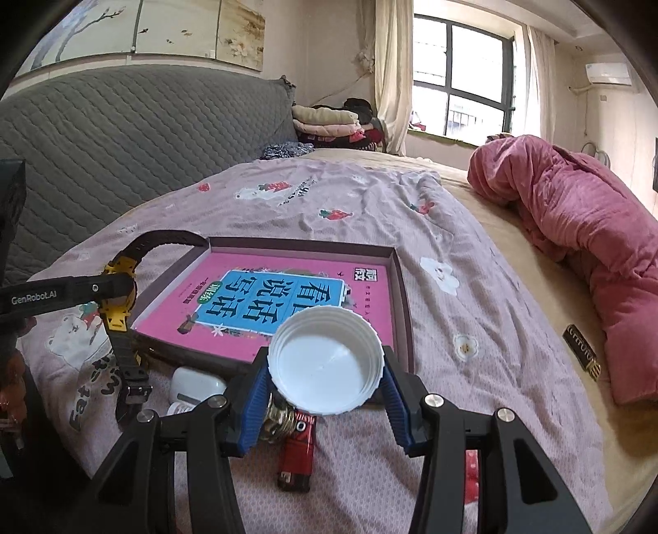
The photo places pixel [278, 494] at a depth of 13.1 cm.
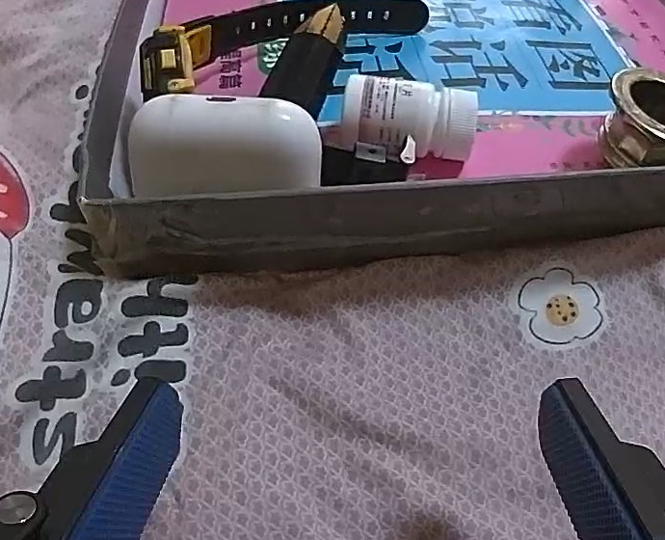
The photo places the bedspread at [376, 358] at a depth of 18.1 cm.
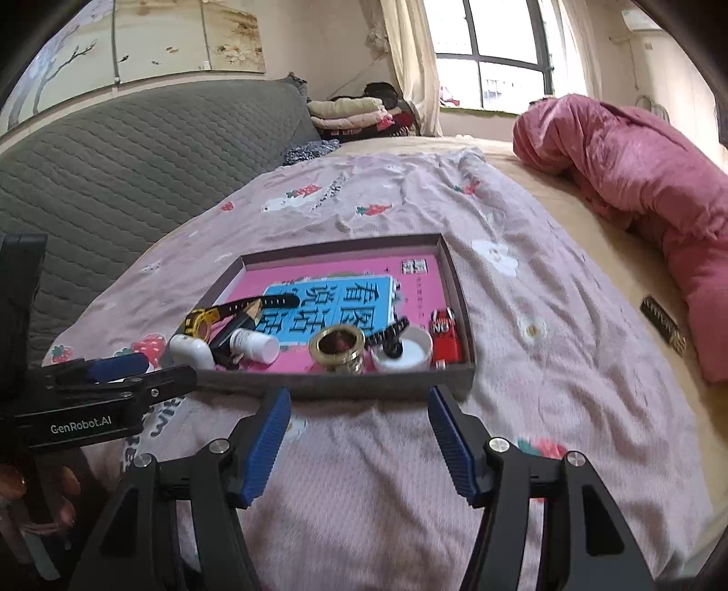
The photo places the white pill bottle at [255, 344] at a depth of 24.3 cm.
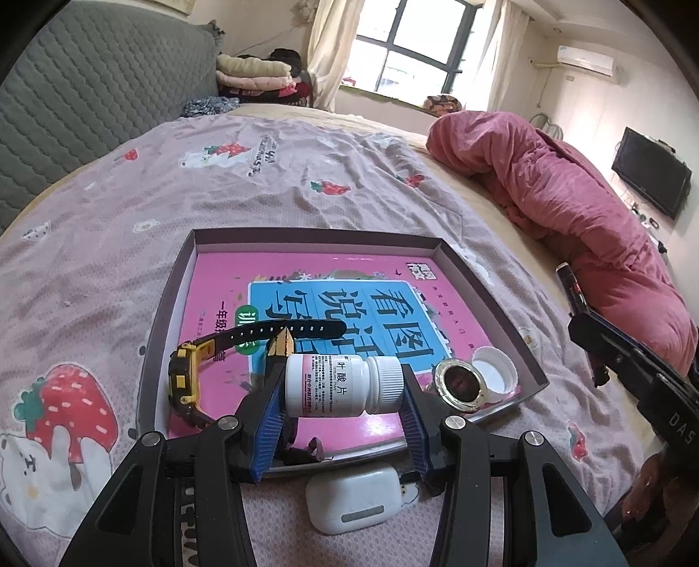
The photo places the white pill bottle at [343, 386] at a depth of 9.6 cm.
